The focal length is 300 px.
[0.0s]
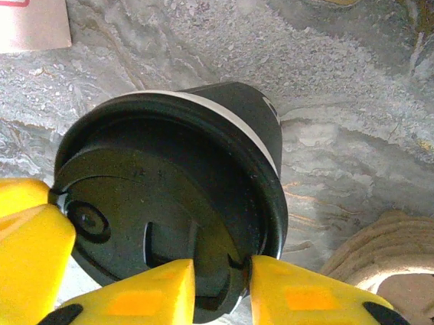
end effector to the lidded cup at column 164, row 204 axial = 0.9 centimeters
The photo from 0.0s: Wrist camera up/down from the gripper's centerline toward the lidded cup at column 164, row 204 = Up
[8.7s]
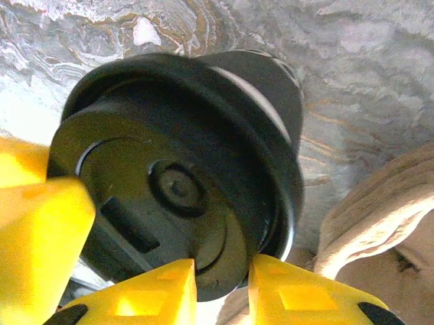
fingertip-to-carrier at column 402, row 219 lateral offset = 6.9 centimeters right
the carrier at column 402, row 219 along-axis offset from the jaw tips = 2.2 centimeters
